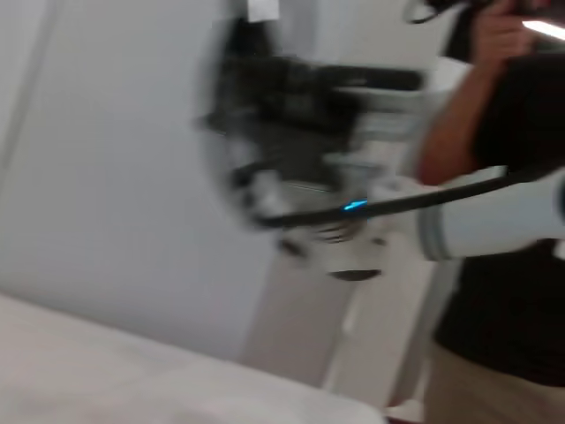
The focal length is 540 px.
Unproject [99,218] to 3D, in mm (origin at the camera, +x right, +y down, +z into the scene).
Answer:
(-236, 6, 719)

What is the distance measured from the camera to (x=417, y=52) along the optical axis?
155.7 cm

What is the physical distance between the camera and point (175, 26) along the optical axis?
69.6 centimetres

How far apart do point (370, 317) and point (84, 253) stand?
1.071 m

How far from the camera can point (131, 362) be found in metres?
0.619

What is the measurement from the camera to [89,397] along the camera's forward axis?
516 millimetres

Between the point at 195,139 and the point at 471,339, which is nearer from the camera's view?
the point at 195,139

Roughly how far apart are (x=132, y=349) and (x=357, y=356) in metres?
1.087

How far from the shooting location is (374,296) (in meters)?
1.606

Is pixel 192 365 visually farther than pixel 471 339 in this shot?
No

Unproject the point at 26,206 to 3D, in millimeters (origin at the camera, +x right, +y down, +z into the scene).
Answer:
(-324, -11, 705)

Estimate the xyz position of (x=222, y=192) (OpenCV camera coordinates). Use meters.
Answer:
(-0.073, -0.030, 0.732)

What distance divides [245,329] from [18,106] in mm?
418

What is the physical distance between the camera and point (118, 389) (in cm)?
54.8

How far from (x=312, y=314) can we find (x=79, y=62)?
1118 mm

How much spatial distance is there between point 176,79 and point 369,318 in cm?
110.9

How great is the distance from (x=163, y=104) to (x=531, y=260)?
23.17 inches

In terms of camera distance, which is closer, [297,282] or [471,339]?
[471,339]

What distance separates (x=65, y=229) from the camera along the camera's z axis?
0.716 m

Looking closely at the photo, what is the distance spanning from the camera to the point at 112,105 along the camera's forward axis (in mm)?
701

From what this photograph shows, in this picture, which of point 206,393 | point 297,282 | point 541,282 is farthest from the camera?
point 297,282

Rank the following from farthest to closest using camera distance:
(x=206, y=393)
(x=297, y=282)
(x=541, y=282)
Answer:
(x=297, y=282), (x=541, y=282), (x=206, y=393)

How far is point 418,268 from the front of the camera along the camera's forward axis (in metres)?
1.604
